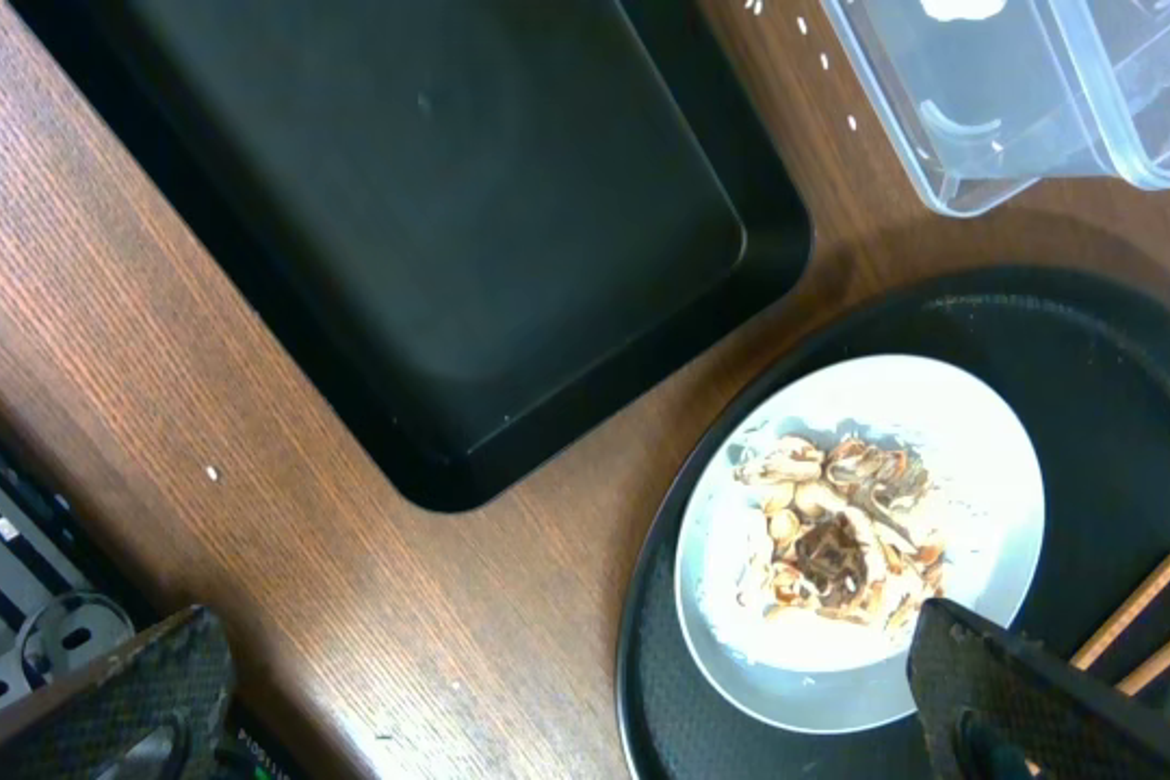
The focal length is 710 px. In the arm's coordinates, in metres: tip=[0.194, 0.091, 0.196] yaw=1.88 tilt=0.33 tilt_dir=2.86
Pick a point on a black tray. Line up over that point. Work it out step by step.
Black tray: at (1125, 393)
Going straight down, the gripper lands at: (482, 380)
Offset right in the image ≈ 0.326 m
Offset up in the image ≈ -0.013 m
Image right, in the arm's axes = (cos(yaw), sin(yaw)) = (cos(1.88), sin(1.88)) = (-0.304, 0.953)
Image up, in the arm's axes = (-sin(yaw), cos(yaw)) = (-0.953, -0.304)
Move = offset right × image right + offset up × image up = 0.326 × (-0.304, 0.953) + (-0.013) × (-0.953, -0.304) = (-0.087, 0.315) m
Target = tip + move = (0.194, 0.091) + (-0.087, 0.315) = (0.107, 0.406) m
Length of the move = √((-0.087)² + 0.315²) = 0.327 m
Lined up to begin with (within 0.02 m)? 0.327 ≥ 0.02, so no
